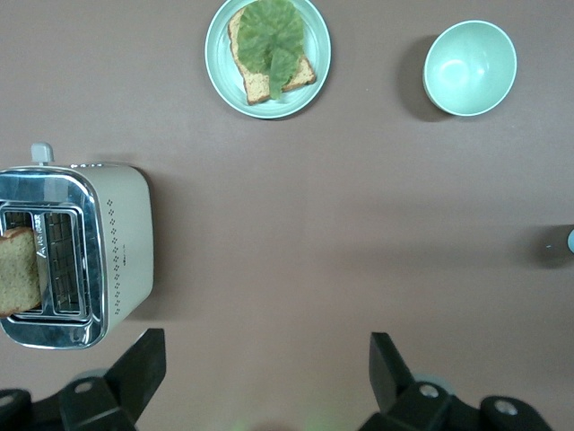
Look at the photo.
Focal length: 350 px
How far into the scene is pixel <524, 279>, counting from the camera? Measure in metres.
0.623 metres
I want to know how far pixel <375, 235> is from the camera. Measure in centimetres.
61.7 centimetres
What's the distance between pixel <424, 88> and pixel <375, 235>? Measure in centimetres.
25.1 centimetres
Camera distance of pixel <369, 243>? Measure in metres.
0.620 metres
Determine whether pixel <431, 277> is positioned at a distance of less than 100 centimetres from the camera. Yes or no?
Yes
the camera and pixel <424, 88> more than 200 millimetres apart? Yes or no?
Yes
